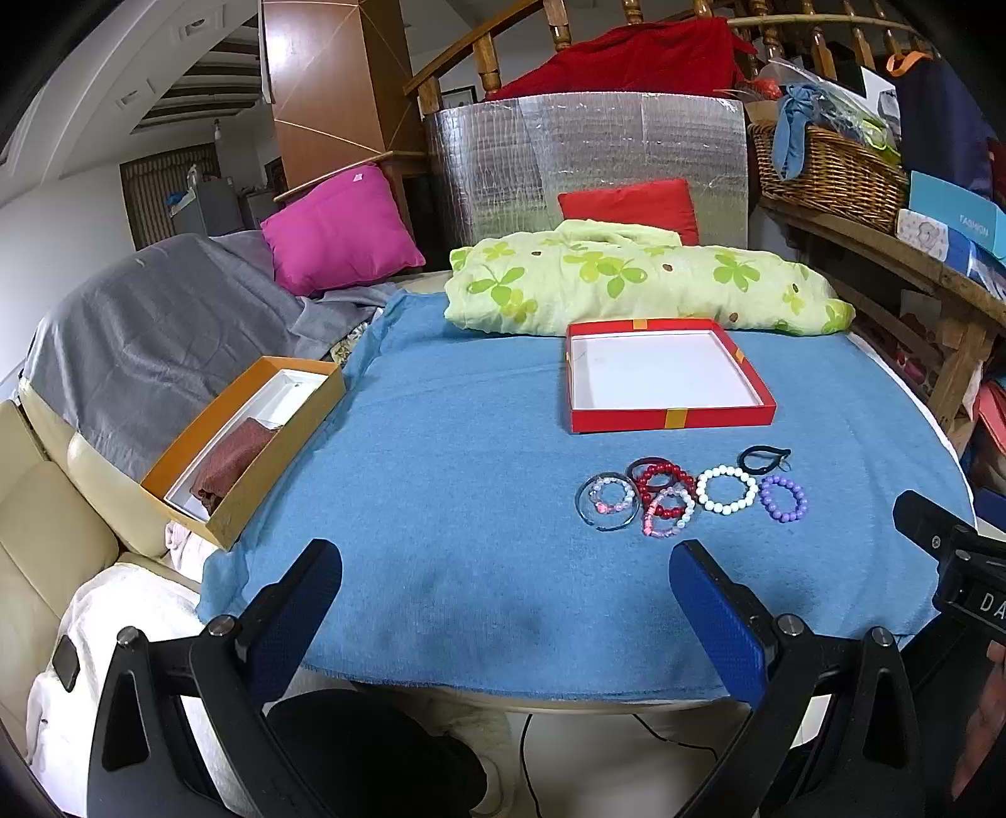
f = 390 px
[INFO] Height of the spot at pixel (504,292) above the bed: 6.8 cm
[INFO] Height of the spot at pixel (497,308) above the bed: 4.7 cm
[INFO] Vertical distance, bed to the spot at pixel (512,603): 0.0 cm
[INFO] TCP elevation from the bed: 20.1 cm
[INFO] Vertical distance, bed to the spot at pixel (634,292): 5.2 cm
